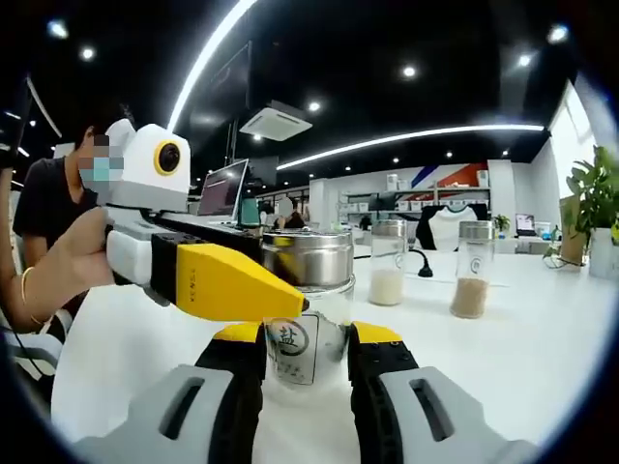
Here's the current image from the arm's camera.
the depth at point 341,130? Measure in metres. 3.84
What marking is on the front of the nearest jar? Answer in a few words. A dark Chinese character
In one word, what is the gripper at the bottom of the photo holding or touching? Jar
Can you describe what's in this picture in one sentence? A gripper with grey, black and yellow fingers is at a glass jar on a white table, with two more jars behind it, another yellow-tipped gripper held by a person on the left, and a bright office in the background.
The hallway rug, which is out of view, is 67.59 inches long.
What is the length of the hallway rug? The hallway rug is 67.59 inches long.
What's the distance to point 258,170 from the camera position? Measure in metres. 2.05
